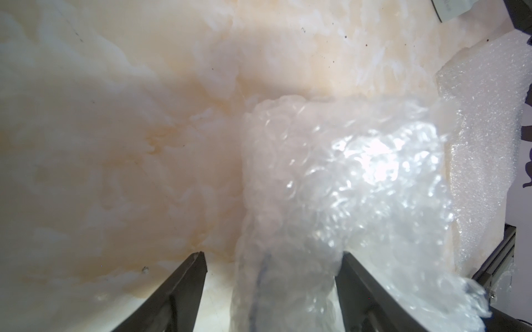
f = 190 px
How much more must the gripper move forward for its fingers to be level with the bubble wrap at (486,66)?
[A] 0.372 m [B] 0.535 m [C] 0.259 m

C

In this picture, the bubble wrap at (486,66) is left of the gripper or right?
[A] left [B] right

B

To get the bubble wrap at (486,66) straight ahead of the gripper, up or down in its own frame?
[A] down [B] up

B

